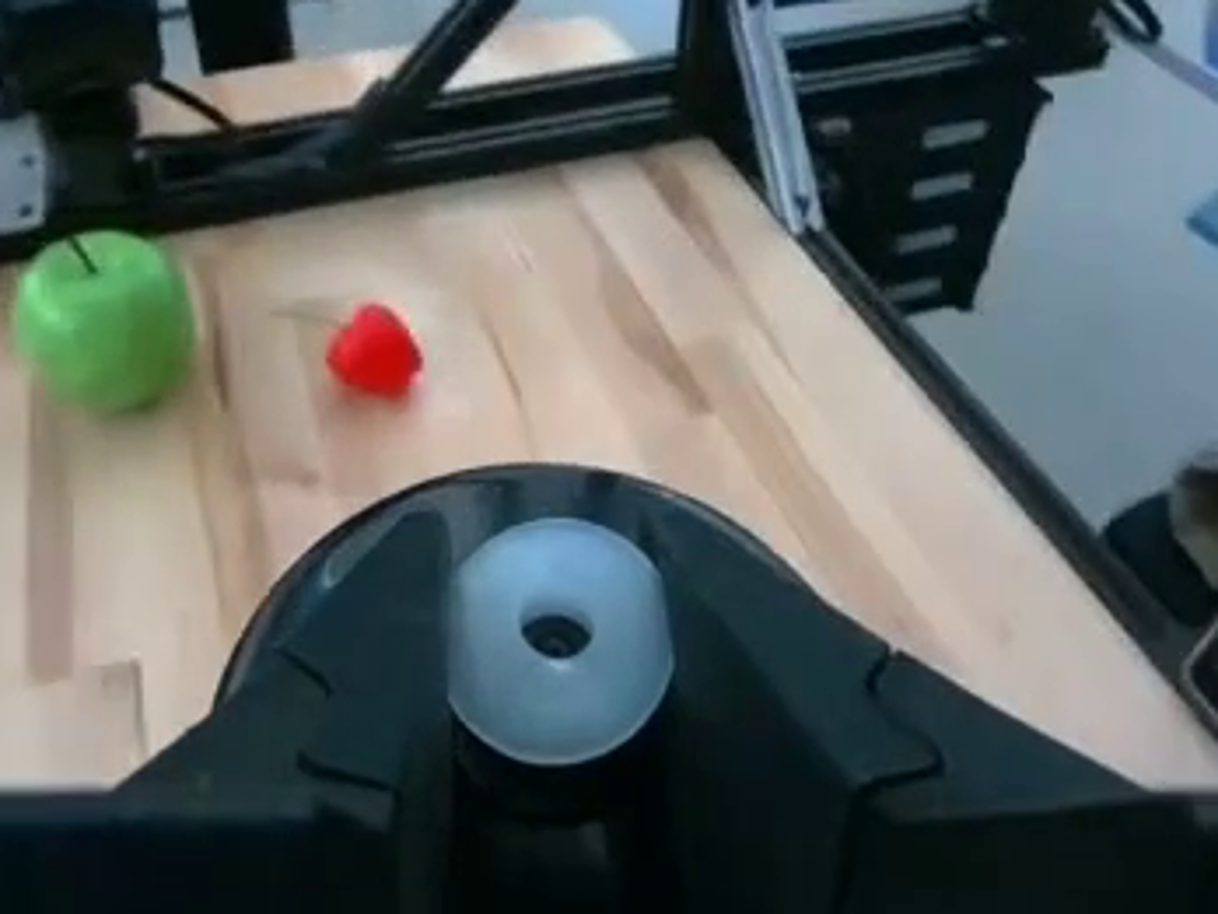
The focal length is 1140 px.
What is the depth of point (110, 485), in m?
0.500
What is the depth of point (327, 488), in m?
0.493
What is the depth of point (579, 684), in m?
0.086
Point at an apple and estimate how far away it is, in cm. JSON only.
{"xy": [106, 313], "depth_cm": 49.4}
